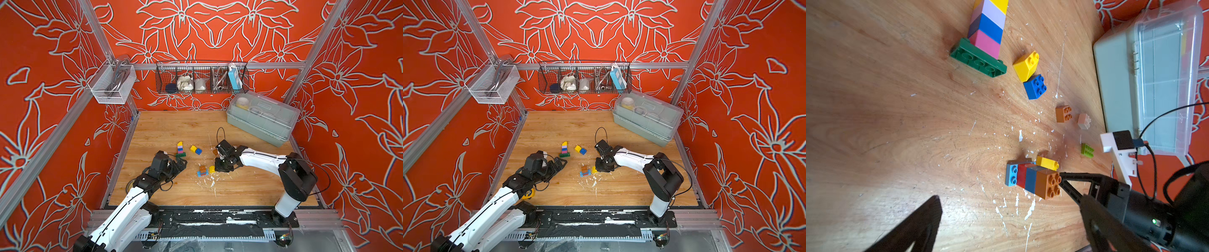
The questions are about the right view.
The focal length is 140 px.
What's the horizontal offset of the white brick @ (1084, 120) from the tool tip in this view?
Estimate: 8.2 inches right.
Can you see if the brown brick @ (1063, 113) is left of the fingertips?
Nope.
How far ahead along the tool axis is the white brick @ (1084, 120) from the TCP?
11.3 inches from the fingertips.
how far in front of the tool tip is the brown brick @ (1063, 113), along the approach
The brown brick @ (1063, 113): 8.8 inches.
